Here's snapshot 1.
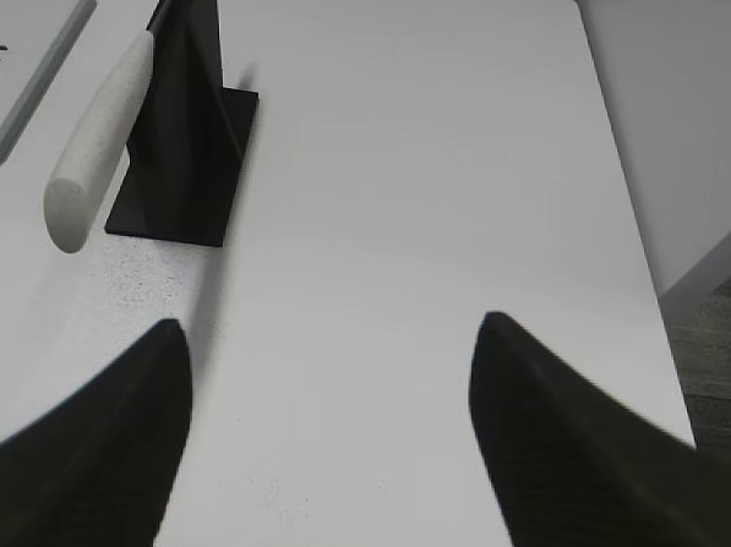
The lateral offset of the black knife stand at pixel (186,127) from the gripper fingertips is 9.3 centimetres to the left.
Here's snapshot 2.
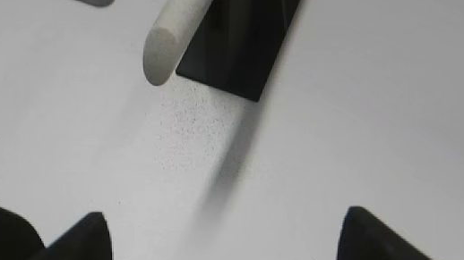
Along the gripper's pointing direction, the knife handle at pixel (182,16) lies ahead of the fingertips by 13.8 centimetres.
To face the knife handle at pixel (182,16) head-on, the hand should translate 2.1 centimetres to the left and 4.4 centimetres up.
